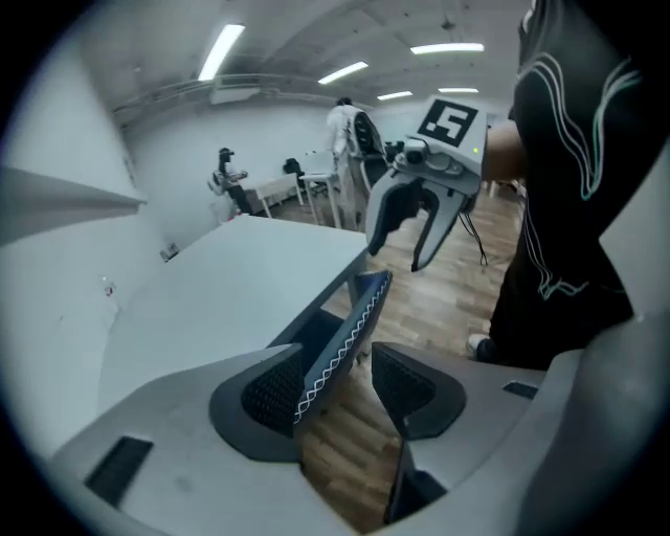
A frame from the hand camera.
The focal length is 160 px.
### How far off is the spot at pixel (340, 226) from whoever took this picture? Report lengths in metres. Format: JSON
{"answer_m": 2.052}

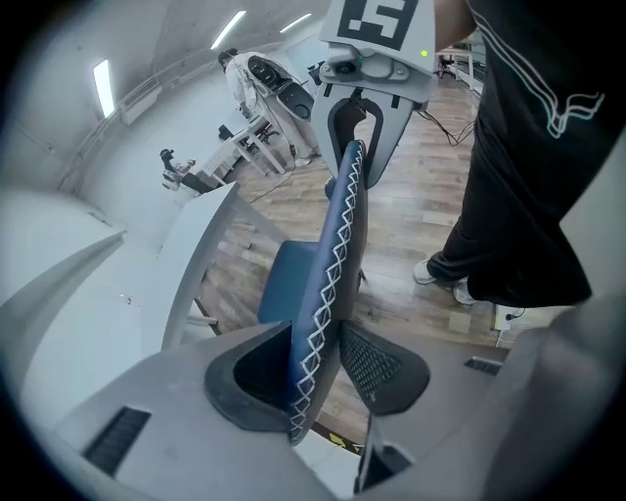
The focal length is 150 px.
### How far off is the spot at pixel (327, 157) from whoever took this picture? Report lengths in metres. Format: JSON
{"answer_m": 0.146}

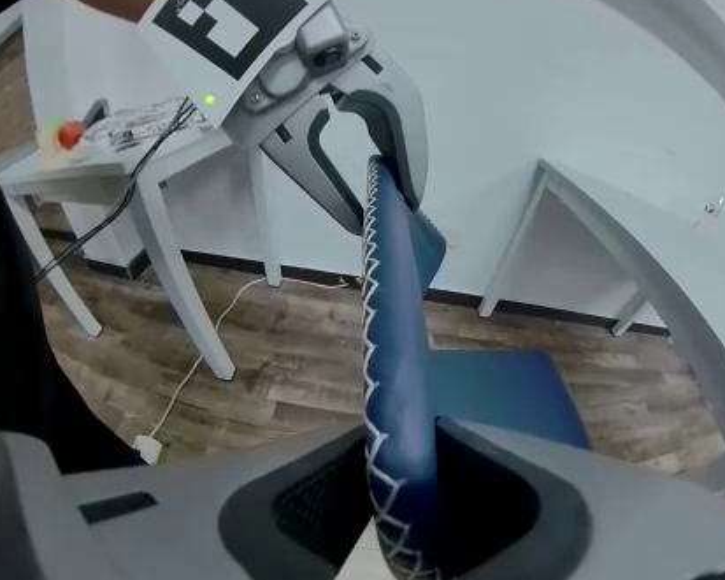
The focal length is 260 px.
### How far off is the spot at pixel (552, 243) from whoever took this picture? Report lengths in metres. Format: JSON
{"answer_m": 0.939}

